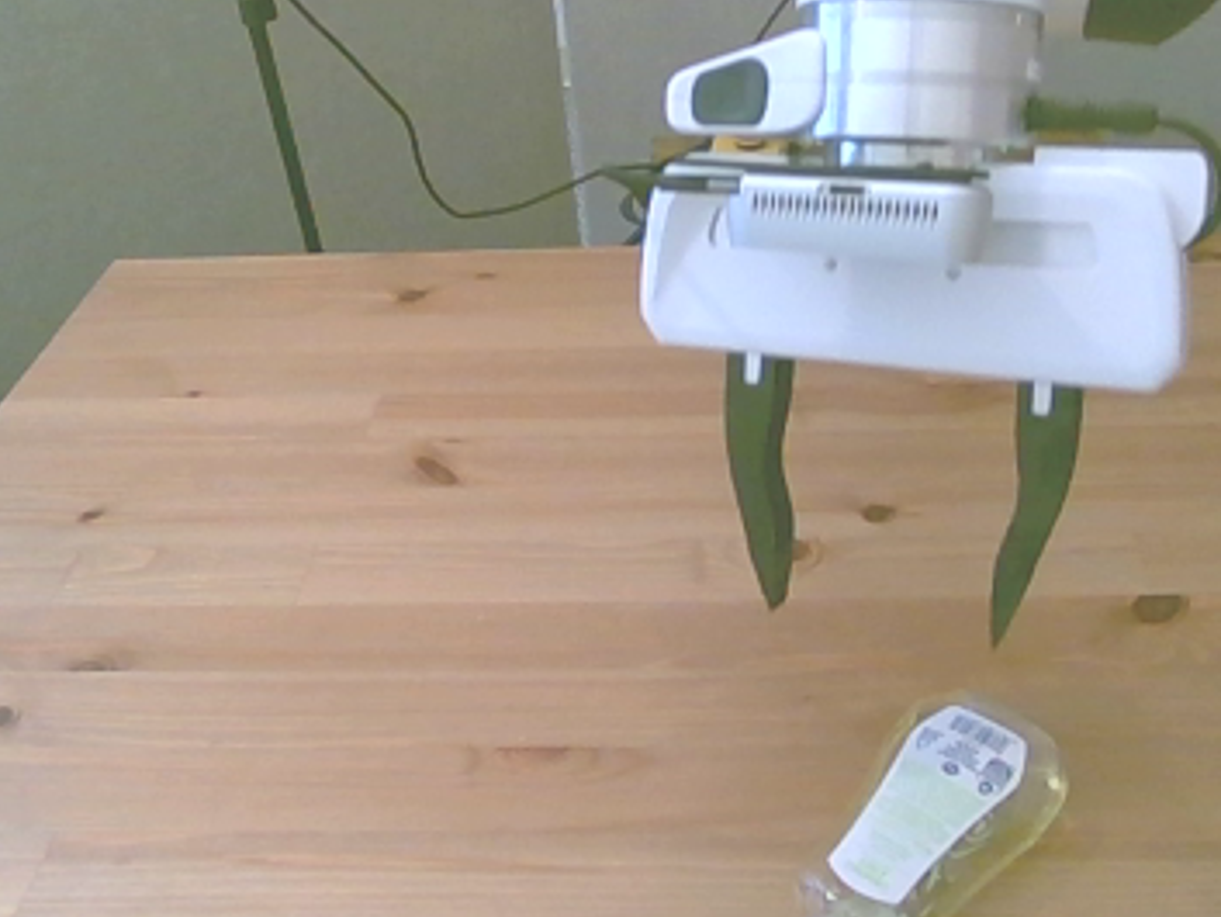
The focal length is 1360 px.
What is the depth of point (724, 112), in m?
0.483
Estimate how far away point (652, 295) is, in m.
0.518
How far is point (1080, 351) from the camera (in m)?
0.454
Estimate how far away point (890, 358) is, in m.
0.483
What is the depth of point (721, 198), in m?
0.503
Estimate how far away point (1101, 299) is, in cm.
45.0
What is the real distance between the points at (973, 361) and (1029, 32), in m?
0.112
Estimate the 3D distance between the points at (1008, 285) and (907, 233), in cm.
4.0
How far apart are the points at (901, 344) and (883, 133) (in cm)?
7.7
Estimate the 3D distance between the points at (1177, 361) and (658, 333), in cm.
18.9
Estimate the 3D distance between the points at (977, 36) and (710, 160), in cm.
10.6
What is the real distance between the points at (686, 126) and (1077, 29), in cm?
17.0
